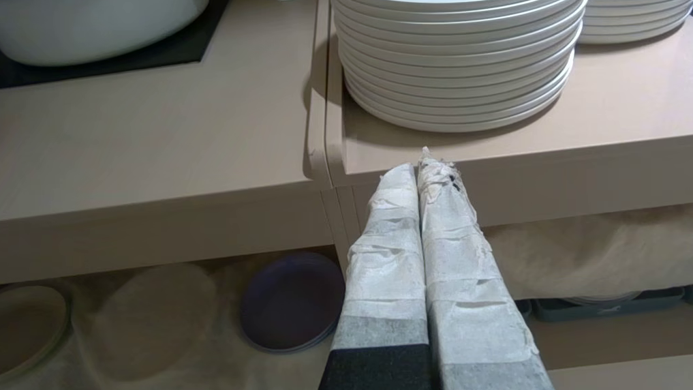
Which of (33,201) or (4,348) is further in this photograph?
(4,348)

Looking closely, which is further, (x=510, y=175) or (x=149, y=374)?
(x=149, y=374)

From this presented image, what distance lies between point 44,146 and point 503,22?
1.592 feet

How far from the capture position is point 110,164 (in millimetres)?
455

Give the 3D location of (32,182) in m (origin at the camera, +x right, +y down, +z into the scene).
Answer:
(-0.308, -0.012, 0.454)

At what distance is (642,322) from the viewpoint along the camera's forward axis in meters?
0.713

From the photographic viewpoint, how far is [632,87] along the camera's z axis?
1.353ft

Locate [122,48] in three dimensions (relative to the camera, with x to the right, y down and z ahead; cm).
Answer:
(-30.6, -20.1, 62.7)

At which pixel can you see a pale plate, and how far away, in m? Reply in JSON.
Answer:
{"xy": [3, 331], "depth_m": 0.856}

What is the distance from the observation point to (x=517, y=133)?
38.9cm

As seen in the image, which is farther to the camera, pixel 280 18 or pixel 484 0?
pixel 280 18

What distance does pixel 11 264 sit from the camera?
468 mm

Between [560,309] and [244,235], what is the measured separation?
560 millimetres

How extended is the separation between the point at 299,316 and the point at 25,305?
1.789ft

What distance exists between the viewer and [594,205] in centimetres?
41.5

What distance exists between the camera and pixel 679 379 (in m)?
0.724

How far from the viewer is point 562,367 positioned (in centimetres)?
68.7

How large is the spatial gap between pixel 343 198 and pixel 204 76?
0.914 ft
